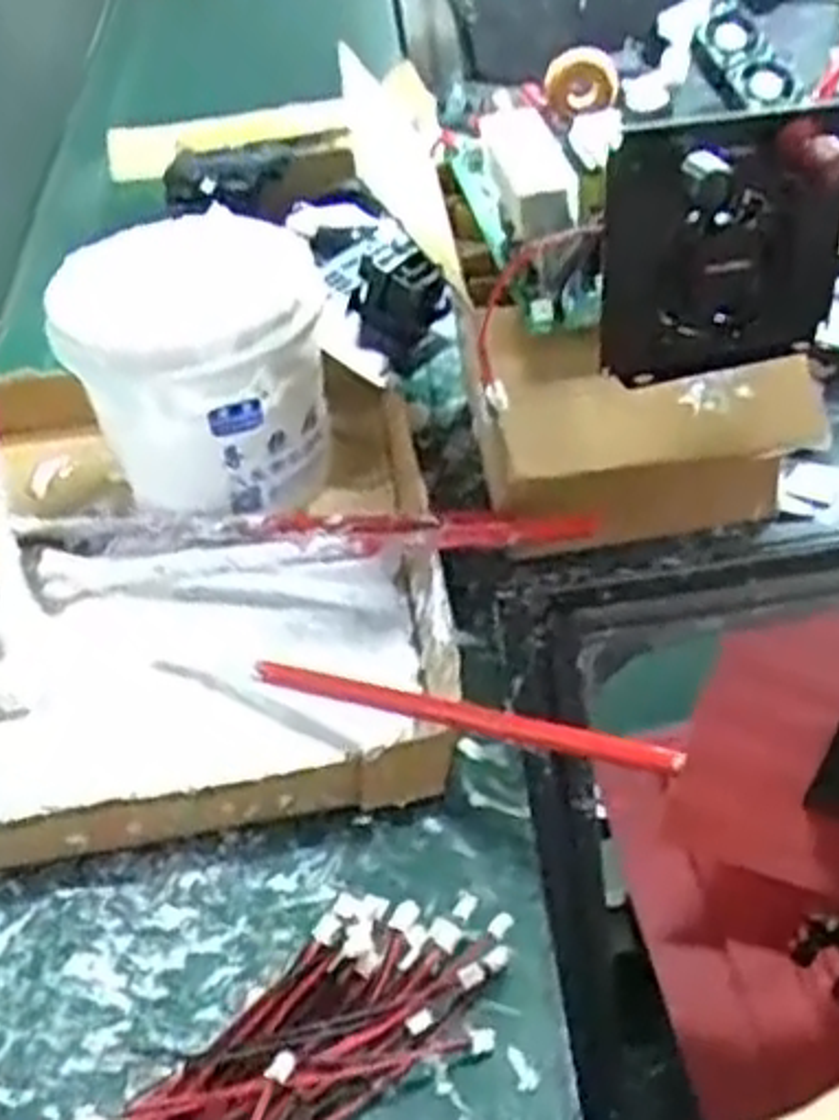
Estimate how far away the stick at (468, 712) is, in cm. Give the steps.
Edges: (254, 670), (683, 767)
Physical span ≈ 17.5 cm
Span in pixels = √((683 − 254)² + (767 − 670)²) = 440 px
Focal length ≈ 1240 px
Distance from the camera = focal length × physical span / span in pixels = 1240 × 17.5 / 440 = 49.3 cm
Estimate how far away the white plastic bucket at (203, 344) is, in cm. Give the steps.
Edges: (196, 213), (196, 515)
Physical span ≈ 15.2 cm
Span in pixels = 515 − 213 = 302 px
Distance from the camera = focal length × physical span / span in pixels = 1240 × 15.2 / 302 = 62.4 cm
